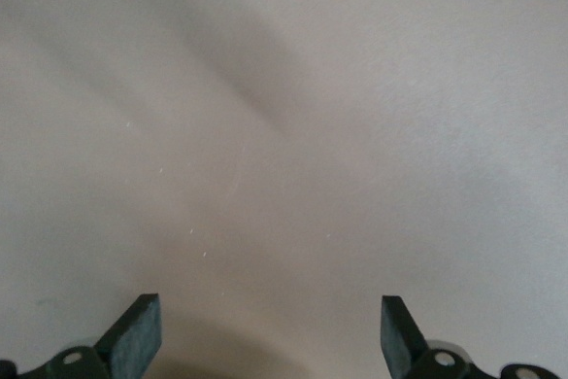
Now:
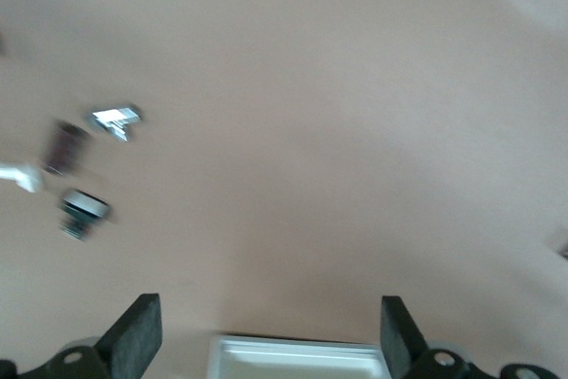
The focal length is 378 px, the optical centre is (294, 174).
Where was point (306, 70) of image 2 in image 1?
[287, 4]
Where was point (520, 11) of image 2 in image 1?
out of view
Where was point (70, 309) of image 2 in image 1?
out of view
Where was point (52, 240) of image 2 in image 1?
out of view
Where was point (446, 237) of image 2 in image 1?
[461, 334]
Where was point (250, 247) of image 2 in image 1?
[148, 280]
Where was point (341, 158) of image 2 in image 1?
[321, 180]
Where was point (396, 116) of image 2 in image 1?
[436, 130]
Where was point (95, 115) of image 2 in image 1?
out of view
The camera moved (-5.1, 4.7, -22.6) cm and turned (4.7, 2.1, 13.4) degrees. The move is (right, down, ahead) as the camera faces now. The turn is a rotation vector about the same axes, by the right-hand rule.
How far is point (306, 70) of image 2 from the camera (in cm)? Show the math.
Same point in image 1: (287, 4)
Lens distortion: small
Corrected for the turn = (287, 4) rotated by (-4.7, -2.1, -13.4) degrees = (239, 47)
Disparity in x = 239 - 306 = -67 px
Pixels from centre = 239 - 294 = -55 px
Depth = (focal length × move right - pixels from centre × move ahead) / disparity = (378 × (-5.1) - (-55) × (-22.6)) / (-67) = (-1927.8 - 1243) / (-67) = -3170.8 / (-67) = 47.3 cm
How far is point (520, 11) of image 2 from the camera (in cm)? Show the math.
Same point in image 1: out of view, so can't triangulate
Estimated depth ≈ 47.8 cm
